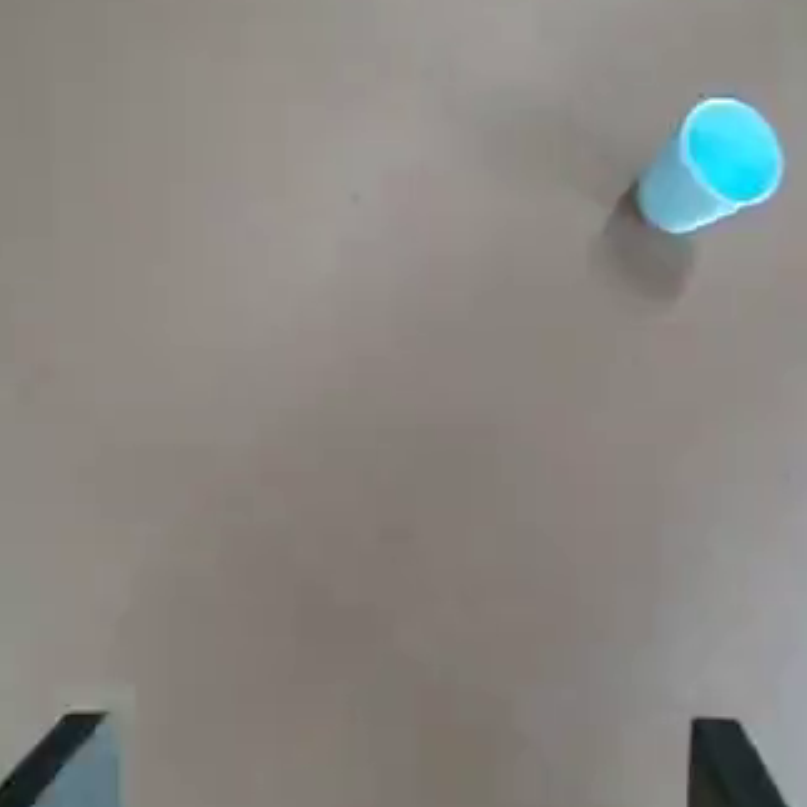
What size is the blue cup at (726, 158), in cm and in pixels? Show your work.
True size: about 10.1 cm
Opposite edges: (670, 232), (761, 113)
Size in pixels = sqrt((761 - 670)^2 + (232 - 113)^2) = 150 px
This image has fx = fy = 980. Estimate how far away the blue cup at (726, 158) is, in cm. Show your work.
Depth = focal length * true size / size in pixels = 980 * 10.1 / 150 = 66.0 cm
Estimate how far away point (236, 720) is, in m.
0.541
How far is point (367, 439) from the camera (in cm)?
60.2
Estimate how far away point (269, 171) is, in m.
0.613
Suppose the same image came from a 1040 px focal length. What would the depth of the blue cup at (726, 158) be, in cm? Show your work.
Depth = focal length * true size / size in pixels = 1040 * 10.1 / 150 = 70.0 cm
